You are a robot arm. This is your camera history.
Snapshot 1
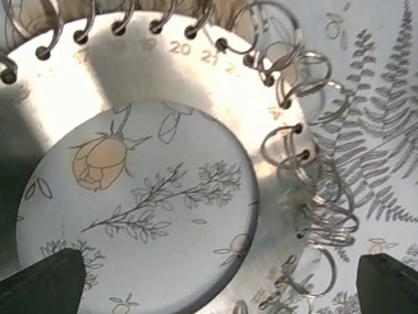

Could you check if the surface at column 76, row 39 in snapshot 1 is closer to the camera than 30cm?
Yes.

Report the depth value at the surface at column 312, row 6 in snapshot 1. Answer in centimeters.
17.8

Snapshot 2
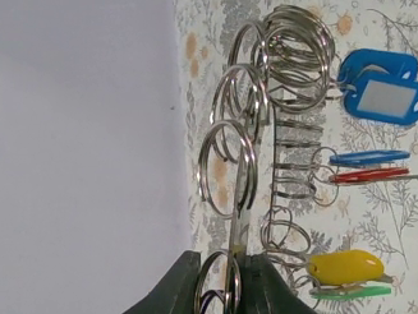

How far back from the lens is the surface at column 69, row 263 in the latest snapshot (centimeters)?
69.8

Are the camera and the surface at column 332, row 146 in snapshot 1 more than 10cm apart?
Yes.

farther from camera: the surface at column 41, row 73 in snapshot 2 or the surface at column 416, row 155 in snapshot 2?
surface at column 41, row 73 in snapshot 2

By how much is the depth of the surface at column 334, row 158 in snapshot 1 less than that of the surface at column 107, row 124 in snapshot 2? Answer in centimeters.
57.9

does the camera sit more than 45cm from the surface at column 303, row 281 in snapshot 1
No.

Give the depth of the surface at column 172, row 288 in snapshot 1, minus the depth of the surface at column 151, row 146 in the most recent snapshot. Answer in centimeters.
-61.4

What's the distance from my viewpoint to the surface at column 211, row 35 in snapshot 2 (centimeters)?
71.3

